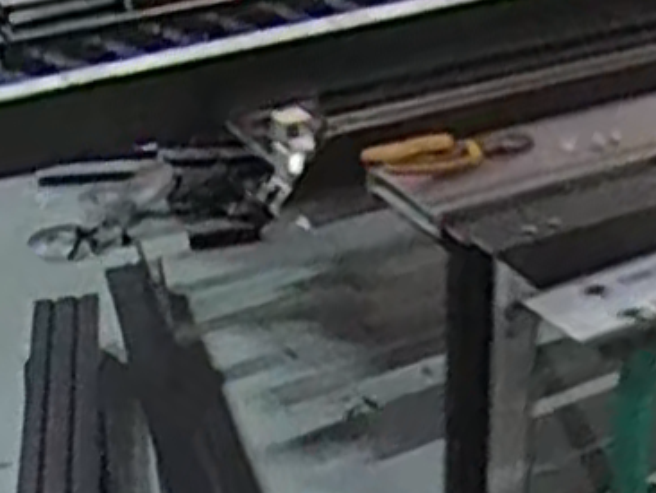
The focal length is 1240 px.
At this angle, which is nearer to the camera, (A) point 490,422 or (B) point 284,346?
(A) point 490,422

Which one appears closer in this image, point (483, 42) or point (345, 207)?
point (345, 207)

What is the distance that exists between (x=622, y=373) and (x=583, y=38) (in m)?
0.85

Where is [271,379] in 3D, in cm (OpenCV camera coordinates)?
(-10.8, 25.4, 235.5)

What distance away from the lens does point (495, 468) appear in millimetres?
1148

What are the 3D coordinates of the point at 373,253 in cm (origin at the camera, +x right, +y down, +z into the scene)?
(9.7, 1.6, 262.0)

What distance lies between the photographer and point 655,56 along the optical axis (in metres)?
1.28

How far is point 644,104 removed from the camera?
1.23m

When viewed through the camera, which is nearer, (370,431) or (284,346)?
(370,431)

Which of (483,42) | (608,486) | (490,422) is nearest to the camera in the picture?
(490,422)

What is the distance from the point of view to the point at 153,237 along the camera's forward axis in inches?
104.33

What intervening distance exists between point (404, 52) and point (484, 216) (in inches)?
14.44

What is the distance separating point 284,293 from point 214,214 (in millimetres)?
294

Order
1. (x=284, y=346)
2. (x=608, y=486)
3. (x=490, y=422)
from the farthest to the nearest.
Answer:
(x=284, y=346), (x=608, y=486), (x=490, y=422)

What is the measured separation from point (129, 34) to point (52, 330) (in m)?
0.98

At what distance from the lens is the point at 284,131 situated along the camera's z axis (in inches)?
47.14

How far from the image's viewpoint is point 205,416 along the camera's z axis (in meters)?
2.24

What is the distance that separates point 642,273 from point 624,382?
1048 millimetres

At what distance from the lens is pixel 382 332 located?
2.48 metres

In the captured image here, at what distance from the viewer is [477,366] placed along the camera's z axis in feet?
3.59

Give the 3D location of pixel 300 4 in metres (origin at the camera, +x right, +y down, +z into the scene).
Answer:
(-0.032, -0.279, 1.465)

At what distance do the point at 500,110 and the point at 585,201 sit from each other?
0.23 meters

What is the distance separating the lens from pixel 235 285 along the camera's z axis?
2.58 m
